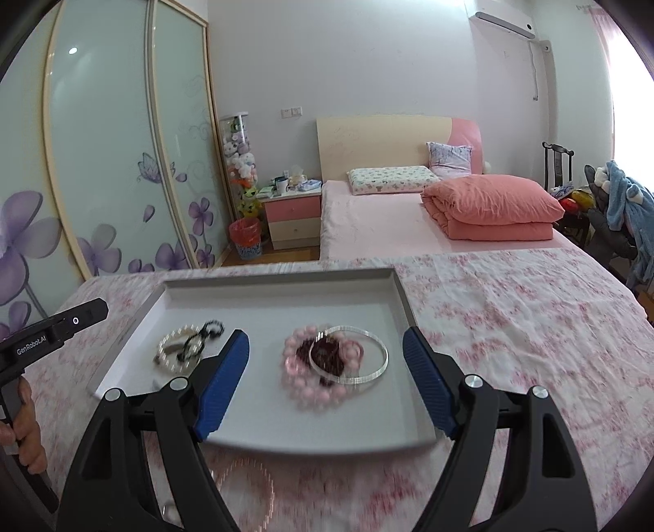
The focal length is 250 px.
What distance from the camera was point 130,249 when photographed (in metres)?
0.981

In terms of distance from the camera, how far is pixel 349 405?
182 millimetres

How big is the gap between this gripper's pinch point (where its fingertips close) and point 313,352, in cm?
10.2

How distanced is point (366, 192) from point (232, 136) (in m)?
1.174

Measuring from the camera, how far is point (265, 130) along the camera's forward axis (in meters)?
1.904

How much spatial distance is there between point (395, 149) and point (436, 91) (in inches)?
28.14

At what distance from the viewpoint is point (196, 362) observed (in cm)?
21.7

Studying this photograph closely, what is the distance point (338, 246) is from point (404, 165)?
51.66 inches

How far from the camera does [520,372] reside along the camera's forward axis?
0.172 m

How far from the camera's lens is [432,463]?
12.7 centimetres

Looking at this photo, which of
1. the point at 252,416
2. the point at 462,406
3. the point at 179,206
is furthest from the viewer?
the point at 179,206

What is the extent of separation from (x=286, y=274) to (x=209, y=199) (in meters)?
1.845

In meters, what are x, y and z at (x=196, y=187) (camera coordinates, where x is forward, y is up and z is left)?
(1.613, 0.573, 0.956)

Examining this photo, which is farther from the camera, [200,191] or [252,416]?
[200,191]

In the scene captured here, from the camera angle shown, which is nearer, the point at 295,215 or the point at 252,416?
the point at 252,416

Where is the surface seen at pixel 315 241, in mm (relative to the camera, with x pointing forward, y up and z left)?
(2032, 195, 92)

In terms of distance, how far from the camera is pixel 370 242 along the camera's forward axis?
1092 mm

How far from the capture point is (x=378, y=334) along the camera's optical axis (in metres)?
0.247

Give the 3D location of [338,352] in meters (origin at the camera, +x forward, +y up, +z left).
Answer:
(0.221, -0.079, -0.011)

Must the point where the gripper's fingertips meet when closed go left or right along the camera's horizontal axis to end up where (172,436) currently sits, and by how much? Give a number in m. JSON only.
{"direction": "left", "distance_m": 0.044}

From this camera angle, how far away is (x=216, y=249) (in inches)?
75.27

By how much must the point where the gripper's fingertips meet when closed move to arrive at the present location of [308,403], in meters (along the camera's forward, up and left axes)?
(0.058, -0.078, 0.016)

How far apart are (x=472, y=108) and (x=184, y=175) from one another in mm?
2487

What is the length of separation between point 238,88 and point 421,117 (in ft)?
5.214

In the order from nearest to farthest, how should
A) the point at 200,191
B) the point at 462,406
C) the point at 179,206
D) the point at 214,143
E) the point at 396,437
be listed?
the point at 462,406, the point at 396,437, the point at 179,206, the point at 200,191, the point at 214,143

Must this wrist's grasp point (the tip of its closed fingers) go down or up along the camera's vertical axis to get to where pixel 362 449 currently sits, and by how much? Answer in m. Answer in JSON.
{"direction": "down", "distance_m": 0.074}

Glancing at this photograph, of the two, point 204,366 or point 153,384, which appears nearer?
point 204,366
